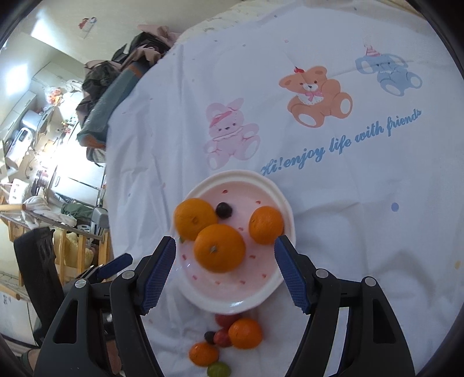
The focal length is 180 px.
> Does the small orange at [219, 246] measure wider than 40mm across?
yep
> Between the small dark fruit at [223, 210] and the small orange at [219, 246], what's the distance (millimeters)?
71mm
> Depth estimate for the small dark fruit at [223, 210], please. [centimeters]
25.2cm
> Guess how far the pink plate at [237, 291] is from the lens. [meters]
0.204m
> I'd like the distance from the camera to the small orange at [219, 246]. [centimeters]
19.1cm
